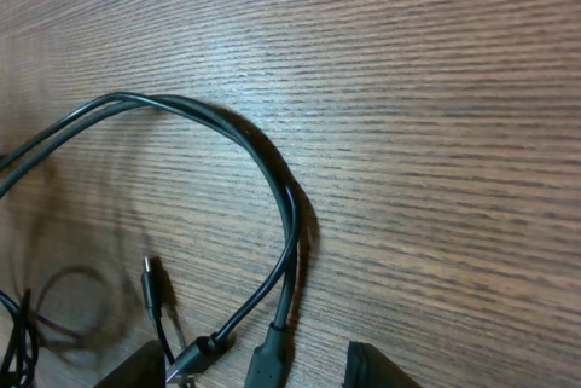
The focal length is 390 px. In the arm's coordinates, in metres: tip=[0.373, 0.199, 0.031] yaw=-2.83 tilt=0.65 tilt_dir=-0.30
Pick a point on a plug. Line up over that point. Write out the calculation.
Plug: at (263, 380)
Where the gripper would land: (330, 312)
Gap right in the image ≈ -0.022 m
Gap up in the image ≈ -0.027 m
Image right, in the arm's axes = (cos(yaw), sin(yaw)) = (cos(-2.83), sin(-2.83)) = (-0.952, -0.307)
Image up, in the arm's axes = (-sin(yaw), cos(yaw)) = (0.307, -0.952)
Move = gap right × image right + gap up × image up = -0.022 × (-0.952, -0.307) + (-0.027) × (0.307, -0.952) = (0.013, 0.032) m
New position = tip + move = (0.373, 0.199) + (0.013, 0.032) = (0.386, 0.231) m
Length of the move = √(0.013² + 0.032²) = 0.035 m
Already lined up (within 0.02 m)? 0.035 ≥ 0.02, so no
